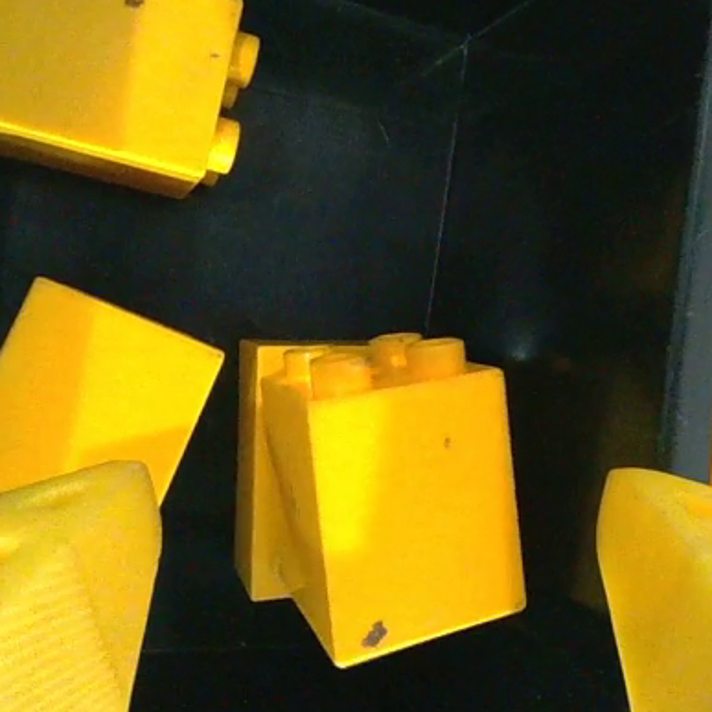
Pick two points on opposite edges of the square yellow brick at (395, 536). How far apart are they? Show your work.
Real size ≈ 4.6 cm
Endpoints: (376, 339), (407, 646)
Apparent size = √((407 - 376)² + (646 - 339)²) = 309 px
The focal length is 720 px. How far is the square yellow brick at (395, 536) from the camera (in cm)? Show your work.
Depth = focal length × real size / apparent size = 720 × 4.6 / 309 = 10.7 cm
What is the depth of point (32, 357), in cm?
10.9
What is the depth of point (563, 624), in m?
0.11
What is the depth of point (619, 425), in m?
0.11
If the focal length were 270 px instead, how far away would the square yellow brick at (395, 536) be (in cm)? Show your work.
Depth = focal length × real size / apparent size = 270 × 4.6 / 309 = 4.0 cm
